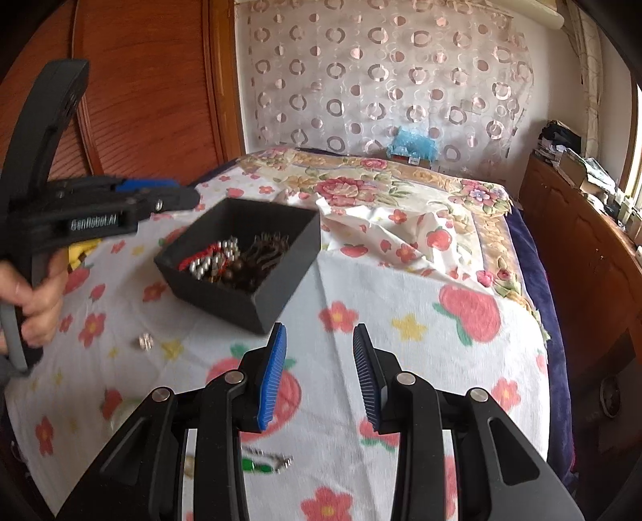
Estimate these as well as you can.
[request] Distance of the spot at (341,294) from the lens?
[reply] 240mm.
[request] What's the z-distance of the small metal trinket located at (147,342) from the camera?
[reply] 194mm.
